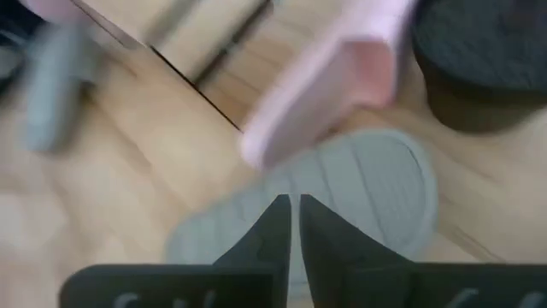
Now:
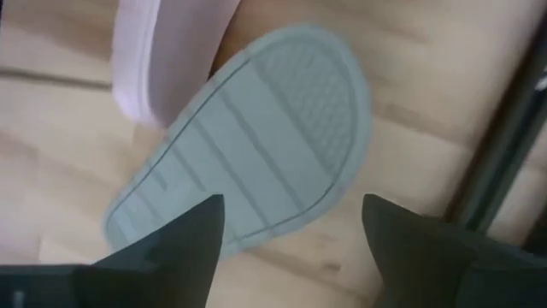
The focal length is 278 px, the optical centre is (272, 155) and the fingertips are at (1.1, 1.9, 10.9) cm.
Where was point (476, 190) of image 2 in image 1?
out of view
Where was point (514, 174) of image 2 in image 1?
out of view
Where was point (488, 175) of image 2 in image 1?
out of view
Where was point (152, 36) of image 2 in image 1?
[284, 107]
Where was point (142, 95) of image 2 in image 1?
[263, 143]
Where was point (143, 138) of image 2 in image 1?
[239, 174]
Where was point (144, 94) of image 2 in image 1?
[264, 143]
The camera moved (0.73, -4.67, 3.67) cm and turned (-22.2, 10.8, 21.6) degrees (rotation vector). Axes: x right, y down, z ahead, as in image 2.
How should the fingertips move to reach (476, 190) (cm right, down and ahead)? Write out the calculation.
Match in image 1: out of view, so can't triangulate
Depth ≈ 19.2 cm
Right of the camera ≈ 14.3 cm
Down from the camera ≈ 2.5 cm
Offset = (right, down, depth) - fingertips = (14.3, 2.5, 19.2) - (1.1, 1.9, 10.9) = (13.2, 0.6, 8.3) cm
Between the fingers? no
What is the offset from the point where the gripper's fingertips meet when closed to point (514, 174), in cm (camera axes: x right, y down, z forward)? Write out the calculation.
Match in image 1: out of view, so can't triangulate
Depth ≈ 18.2 cm
Right of the camera ≈ 16.1 cm
Down from the camera ≈ 1.3 cm
Offset = (right, down, depth) - fingertips = (16.1, 1.3, 18.2) - (1.1, 1.9, 10.9) = (15.0, -0.6, 7.3) cm
Between the fingers? no
